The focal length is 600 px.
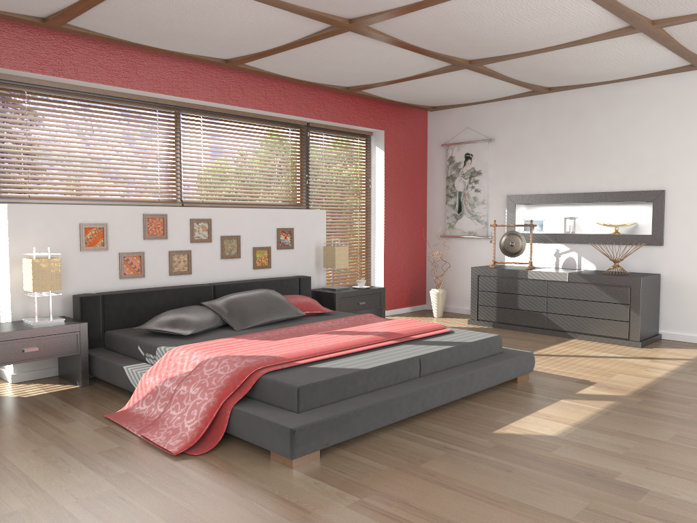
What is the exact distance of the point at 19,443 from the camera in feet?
9.67

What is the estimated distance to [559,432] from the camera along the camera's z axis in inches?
122

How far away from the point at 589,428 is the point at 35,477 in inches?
105

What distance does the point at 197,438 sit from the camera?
9.32ft

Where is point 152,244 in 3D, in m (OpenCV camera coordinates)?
(-1.54, -0.14, 4.73)

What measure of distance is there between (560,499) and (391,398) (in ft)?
3.19

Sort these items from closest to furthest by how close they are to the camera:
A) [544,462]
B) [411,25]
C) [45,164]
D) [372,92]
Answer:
[544,462], [411,25], [45,164], [372,92]

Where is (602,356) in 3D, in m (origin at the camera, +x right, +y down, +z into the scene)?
(2.05, 0.76, 4.86)

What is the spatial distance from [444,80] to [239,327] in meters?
2.91

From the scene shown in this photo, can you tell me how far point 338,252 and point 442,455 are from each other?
3189 millimetres

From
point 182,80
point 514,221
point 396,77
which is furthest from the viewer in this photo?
point 514,221

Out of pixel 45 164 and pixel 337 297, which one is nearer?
pixel 45 164

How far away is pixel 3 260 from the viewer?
13.4 ft

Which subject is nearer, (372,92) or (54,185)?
(54,185)

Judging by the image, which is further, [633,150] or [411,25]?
[633,150]

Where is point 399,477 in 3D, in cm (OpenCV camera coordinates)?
(21, 91, 256)

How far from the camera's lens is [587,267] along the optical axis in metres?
6.05

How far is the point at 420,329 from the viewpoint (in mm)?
4098

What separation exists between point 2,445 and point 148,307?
5.57 ft

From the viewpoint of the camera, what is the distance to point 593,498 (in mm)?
2367

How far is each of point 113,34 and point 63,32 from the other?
42 centimetres

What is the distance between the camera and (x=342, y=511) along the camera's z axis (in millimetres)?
2260

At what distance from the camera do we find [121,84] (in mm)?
4597
